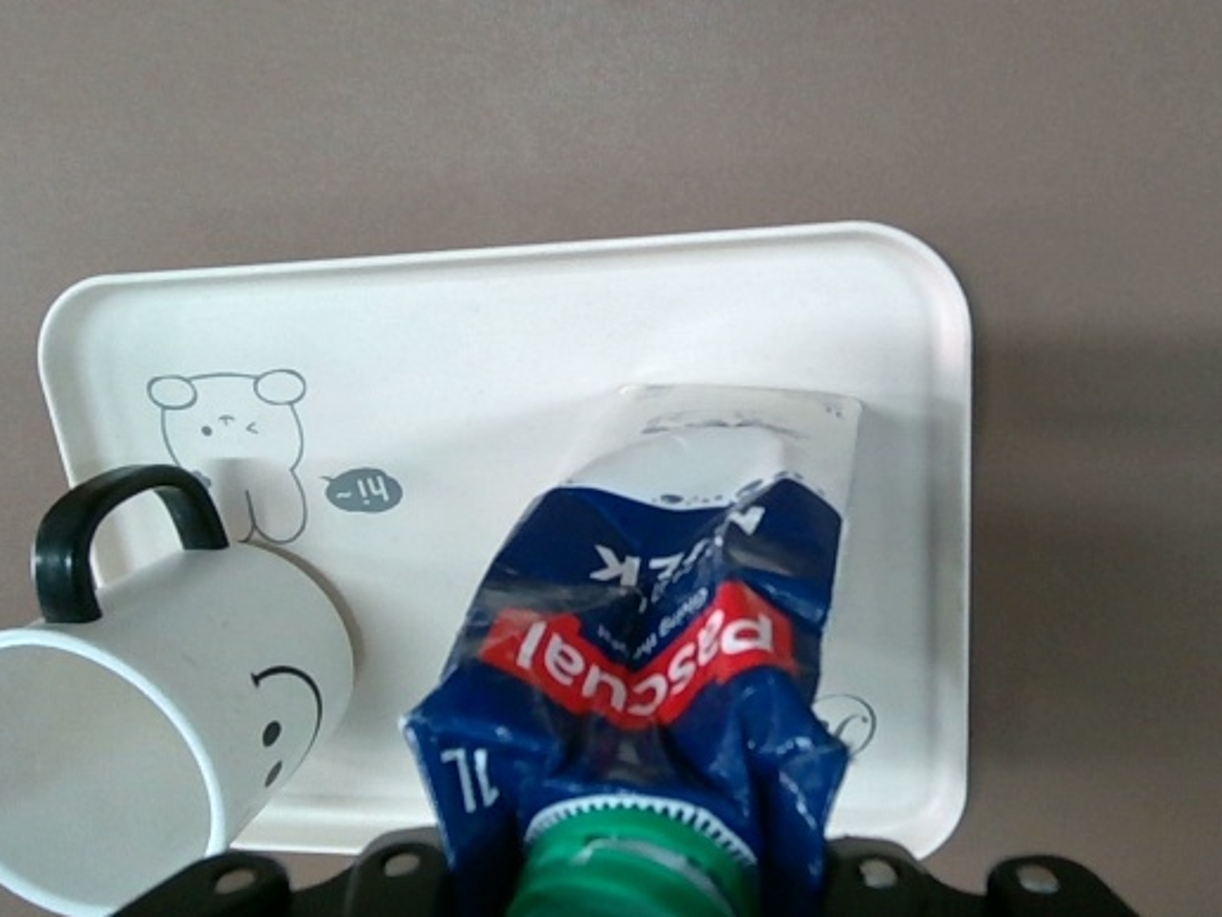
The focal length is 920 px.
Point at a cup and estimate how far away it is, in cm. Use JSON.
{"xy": [121, 730], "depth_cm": 30.3}
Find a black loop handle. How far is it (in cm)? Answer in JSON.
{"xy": [65, 541], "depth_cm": 24.8}
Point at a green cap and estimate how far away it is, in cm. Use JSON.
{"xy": [633, 913], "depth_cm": 10.2}
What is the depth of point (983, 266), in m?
0.268
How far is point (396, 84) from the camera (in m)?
0.277
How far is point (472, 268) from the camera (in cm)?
28.6
